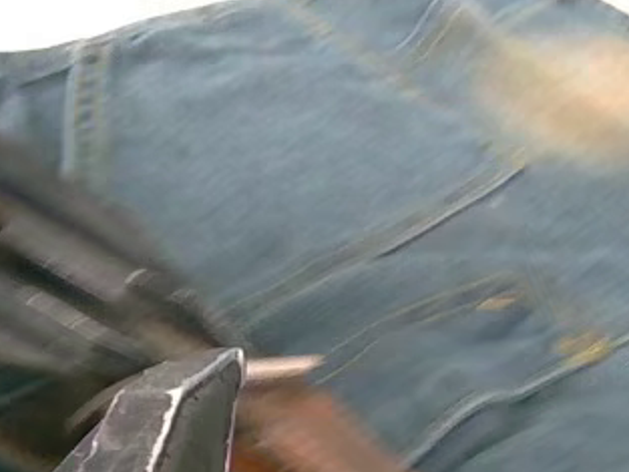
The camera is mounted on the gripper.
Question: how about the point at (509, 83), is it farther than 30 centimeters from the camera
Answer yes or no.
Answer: Yes.

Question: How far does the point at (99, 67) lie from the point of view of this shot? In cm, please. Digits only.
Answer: 31

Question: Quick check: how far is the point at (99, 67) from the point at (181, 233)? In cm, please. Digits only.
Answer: 9

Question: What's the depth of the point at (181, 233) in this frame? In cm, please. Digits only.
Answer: 26

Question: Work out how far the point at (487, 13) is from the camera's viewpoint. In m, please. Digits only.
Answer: 0.42

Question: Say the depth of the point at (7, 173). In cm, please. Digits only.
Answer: 16

